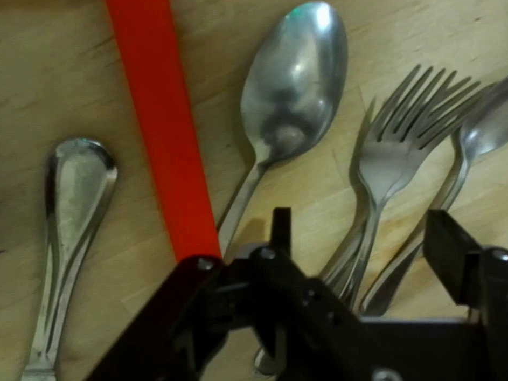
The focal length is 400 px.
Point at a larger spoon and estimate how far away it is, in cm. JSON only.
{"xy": [295, 85], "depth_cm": 15.8}
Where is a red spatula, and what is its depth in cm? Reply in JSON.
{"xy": [164, 128], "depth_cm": 15.0}
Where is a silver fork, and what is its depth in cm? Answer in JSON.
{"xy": [387, 160], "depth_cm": 19.5}
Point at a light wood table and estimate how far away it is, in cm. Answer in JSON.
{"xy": [2, 101], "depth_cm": 14.2}
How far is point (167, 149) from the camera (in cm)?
15.4
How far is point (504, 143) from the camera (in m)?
0.20
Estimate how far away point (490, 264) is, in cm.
11.7
